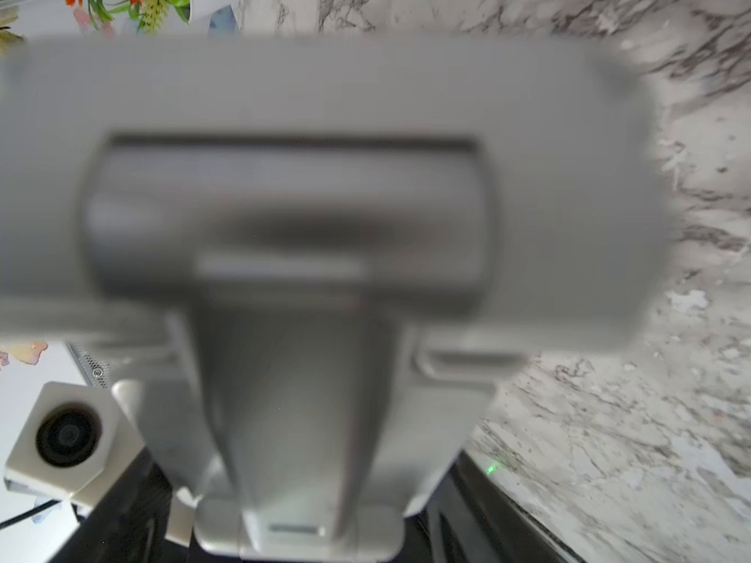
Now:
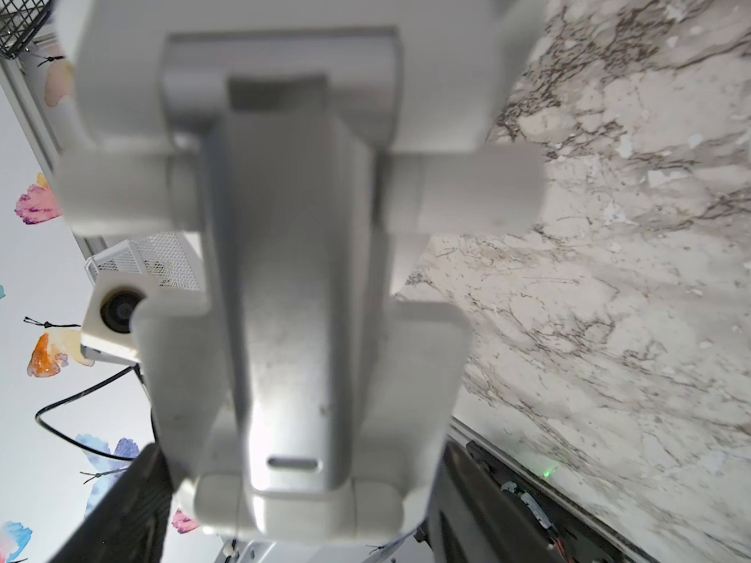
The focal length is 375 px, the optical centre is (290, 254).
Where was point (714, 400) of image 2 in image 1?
[636, 421]
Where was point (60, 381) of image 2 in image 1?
[0, 382]
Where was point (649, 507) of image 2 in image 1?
[577, 511]
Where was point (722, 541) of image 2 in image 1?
[639, 549]
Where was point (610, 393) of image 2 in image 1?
[544, 405]
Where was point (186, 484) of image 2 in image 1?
moved
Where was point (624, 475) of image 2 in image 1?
[555, 481]
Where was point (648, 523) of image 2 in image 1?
[576, 525]
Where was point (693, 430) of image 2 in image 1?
[616, 446]
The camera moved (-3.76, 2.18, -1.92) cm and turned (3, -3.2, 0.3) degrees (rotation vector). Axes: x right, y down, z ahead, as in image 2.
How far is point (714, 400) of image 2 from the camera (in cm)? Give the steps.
Same point in image 1: (636, 421)
Lens distortion: small, but non-square pixels can throw off triangulation
Depth ≈ 23.2 cm
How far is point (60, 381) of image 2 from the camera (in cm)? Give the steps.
Same point in image 1: (0, 382)
Lens distortion: small, but non-square pixels can throw off triangulation
Depth ≈ 60.8 cm
